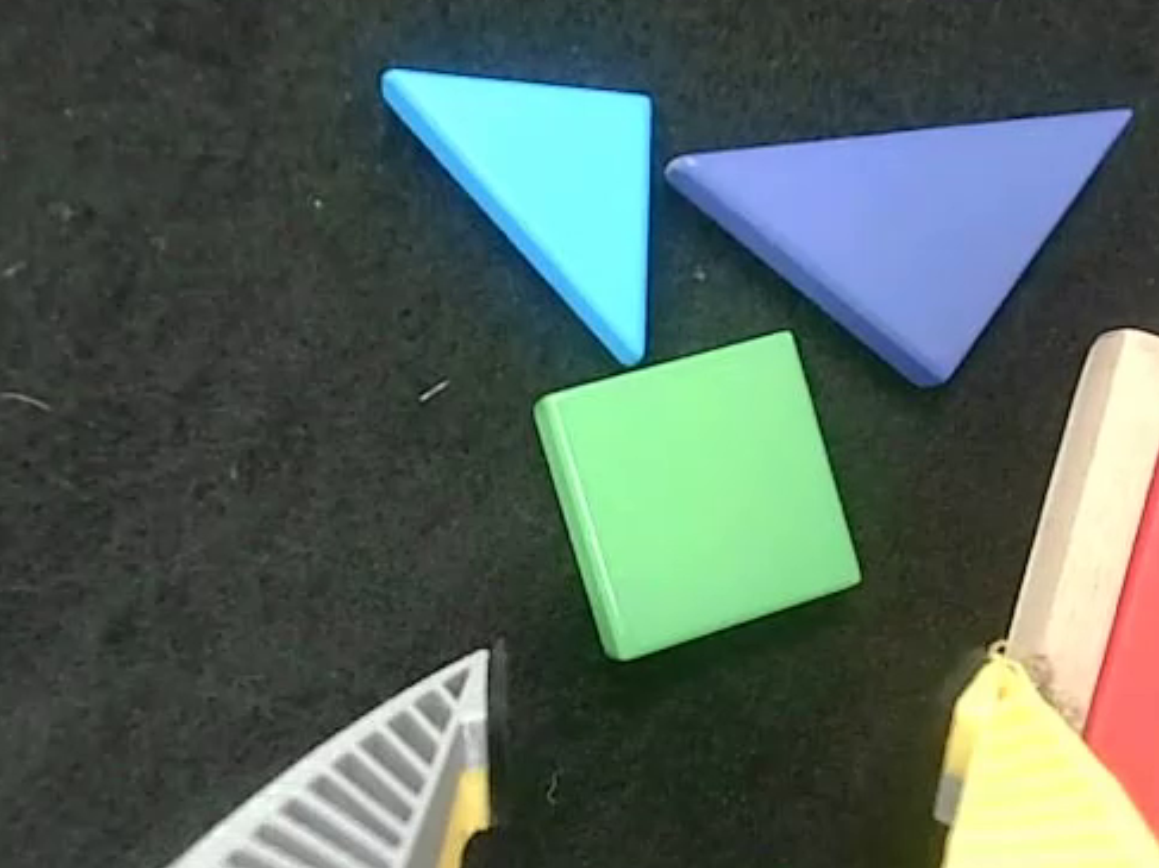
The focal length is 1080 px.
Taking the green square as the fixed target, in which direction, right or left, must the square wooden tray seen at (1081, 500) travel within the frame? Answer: left
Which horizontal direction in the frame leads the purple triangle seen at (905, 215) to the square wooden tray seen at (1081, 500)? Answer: right
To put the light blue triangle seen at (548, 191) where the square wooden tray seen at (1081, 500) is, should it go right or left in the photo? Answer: right
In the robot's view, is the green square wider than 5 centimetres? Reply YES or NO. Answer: NO
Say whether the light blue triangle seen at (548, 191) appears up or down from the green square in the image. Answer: up
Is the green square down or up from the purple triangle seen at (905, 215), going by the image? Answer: down
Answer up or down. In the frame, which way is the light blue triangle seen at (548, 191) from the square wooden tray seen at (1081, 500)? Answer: up
